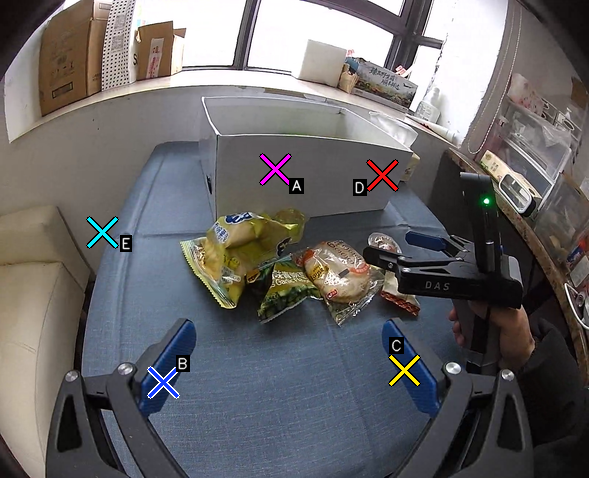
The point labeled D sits 30.2 centimetres from the camera.
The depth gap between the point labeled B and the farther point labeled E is 45.2 centimetres.
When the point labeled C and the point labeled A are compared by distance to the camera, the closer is the point labeled C.
